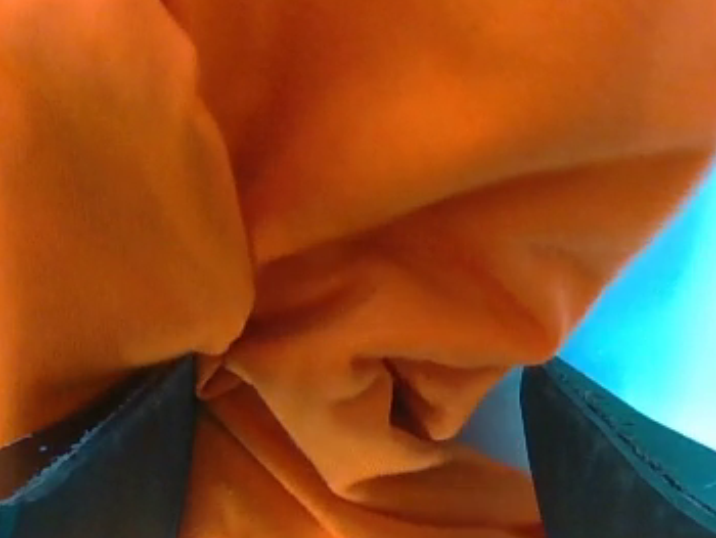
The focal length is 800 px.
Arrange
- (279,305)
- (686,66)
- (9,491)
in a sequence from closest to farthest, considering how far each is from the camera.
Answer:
1. (9,491)
2. (686,66)
3. (279,305)

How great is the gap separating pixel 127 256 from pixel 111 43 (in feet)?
0.10

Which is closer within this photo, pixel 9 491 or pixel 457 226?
pixel 9 491

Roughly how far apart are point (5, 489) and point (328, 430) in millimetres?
57

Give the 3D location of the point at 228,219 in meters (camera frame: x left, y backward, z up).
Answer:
(0.020, -0.122, 0.007)

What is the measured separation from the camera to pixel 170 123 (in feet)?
0.38

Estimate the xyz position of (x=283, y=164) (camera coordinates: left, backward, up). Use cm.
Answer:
(1.1, -12.2, 1.6)

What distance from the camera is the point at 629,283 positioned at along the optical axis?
0.14 m

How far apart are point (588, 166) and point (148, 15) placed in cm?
6.5

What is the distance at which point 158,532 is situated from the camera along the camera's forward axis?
122 mm

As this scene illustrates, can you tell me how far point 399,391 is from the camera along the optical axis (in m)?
0.14

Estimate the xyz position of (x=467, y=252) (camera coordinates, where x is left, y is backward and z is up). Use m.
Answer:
(-0.017, -0.123, 0.002)

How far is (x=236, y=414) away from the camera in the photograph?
0.14 meters

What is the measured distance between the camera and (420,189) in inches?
4.58

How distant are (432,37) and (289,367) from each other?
0.05m

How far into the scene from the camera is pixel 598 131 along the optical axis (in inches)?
4.37

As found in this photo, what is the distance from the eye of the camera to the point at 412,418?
5.39 inches

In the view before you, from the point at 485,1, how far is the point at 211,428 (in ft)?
0.28

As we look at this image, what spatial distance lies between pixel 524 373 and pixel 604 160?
0.05m

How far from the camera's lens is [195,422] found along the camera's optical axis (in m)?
0.14

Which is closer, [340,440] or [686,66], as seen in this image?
[686,66]

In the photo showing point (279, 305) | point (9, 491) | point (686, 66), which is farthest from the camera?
point (279, 305)
